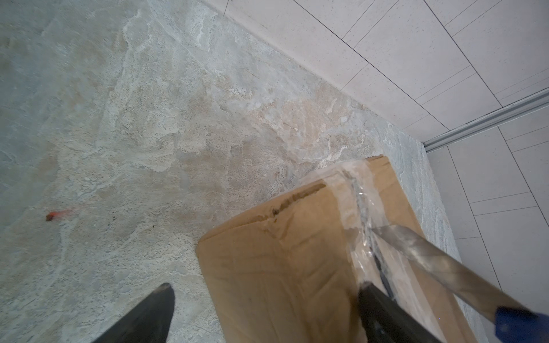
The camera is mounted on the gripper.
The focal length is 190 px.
distance from camera to the small red scrap at (x=50, y=217) - 6.3 inches.
farther item, the box at (x=282, y=267) vs the surface at (x=61, y=298) - The surface at (x=61, y=298).
closer to viewer the surface at (x=392, y=35) vs the surface at (x=372, y=95) - The surface at (x=392, y=35).
